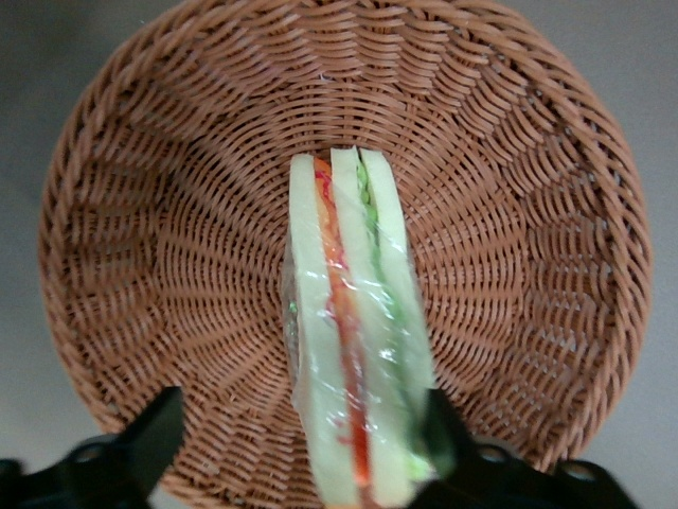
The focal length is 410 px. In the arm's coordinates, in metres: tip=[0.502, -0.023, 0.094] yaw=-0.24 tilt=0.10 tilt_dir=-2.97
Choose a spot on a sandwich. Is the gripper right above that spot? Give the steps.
Sandwich: pixel (354, 350)
Spot straight below the gripper: (311, 391)
Gap right in the image: about 0.018 m
Gap up in the image: about 0.021 m
Image right, in the arm's axes = (cos(yaw), sin(yaw)) = (cos(-0.24), sin(-0.24)) = (0.971, -0.238)
Image up, in the arm's axes = (-sin(yaw), cos(yaw)) = (0.238, 0.971)
Move = gap right * image right + gap up * image up = 0.018 * (0.971, -0.238) + 0.021 * (0.238, 0.971) = (0.022, 0.016) m
Goal = tip + move = (0.502, -0.023) + (0.022, 0.016) = (0.524, -0.007) m
Distance to move = sqrt(0.022^2 + 0.016^2) = 0.027 m
Lined up (within 0.02 m)? 0.027 >= 0.02, so no
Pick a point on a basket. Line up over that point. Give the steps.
Basket: pixel (139, 264)
Spot straight below the gripper: (311, 391)
Gap right in the image: about -0.114 m
Gap up in the image: about 0.033 m
Image right, in the arm's axes = (cos(yaw), sin(yaw)) = (cos(-0.24), sin(-0.24)) = (0.971, -0.238)
Image up, in the arm's axes = (-sin(yaw), cos(yaw)) = (0.238, 0.971)
Move = gap right * image right + gap up * image up = -0.114 * (0.971, -0.238) + 0.033 * (0.238, 0.971) = (-0.103, 0.059) m
Goal = tip + move = (0.502, -0.023) + (-0.103, 0.059) = (0.399, 0.036) m
Distance to move = sqrt((-0.103)^2 + 0.059^2) = 0.119 m
Already lined up (within 0.02 m)? 0.119 >= 0.02, so no
